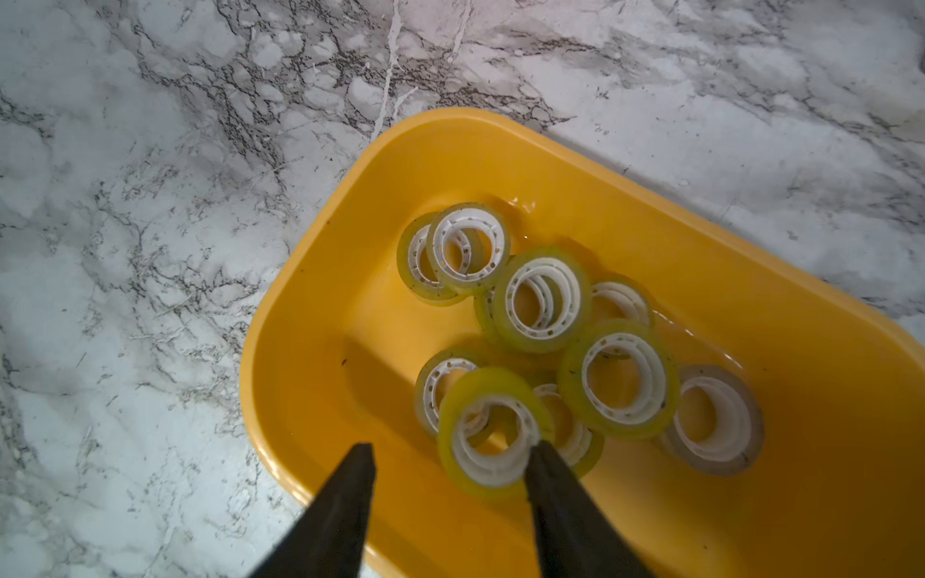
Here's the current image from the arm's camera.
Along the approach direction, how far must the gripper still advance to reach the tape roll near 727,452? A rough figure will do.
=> 4 cm
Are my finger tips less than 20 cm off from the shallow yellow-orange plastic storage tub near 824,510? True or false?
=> true
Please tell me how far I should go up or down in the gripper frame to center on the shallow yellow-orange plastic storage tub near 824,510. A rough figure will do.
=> down: 5 cm
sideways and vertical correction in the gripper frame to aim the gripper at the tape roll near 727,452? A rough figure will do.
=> right: 13 cm and down: 5 cm
